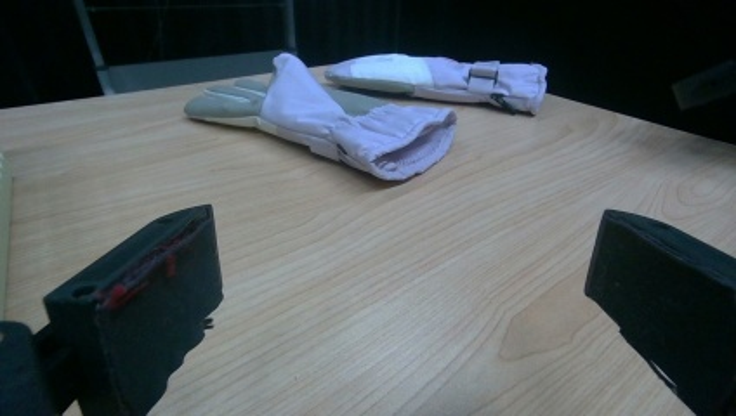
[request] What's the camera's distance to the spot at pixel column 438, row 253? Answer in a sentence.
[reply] Looking through the camera, the spot at pixel column 438, row 253 is about 20.6 centimetres away.
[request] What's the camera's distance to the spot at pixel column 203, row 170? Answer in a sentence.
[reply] Looking through the camera, the spot at pixel column 203, row 170 is about 27.9 centimetres away.
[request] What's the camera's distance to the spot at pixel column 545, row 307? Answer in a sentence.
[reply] Looking through the camera, the spot at pixel column 545, row 307 is about 17.5 centimetres away.
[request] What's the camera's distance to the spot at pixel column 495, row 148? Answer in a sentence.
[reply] Looking through the camera, the spot at pixel column 495, row 148 is about 32.8 centimetres away.
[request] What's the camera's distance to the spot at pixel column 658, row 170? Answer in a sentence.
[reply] Looking through the camera, the spot at pixel column 658, row 170 is about 29.8 centimetres away.
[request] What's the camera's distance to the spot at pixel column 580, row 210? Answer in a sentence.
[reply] Looking through the camera, the spot at pixel column 580, row 210 is about 24.7 centimetres away.
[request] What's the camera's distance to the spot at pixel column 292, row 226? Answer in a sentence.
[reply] Judging by eye, the spot at pixel column 292, row 226 is 22.4 centimetres from the camera.
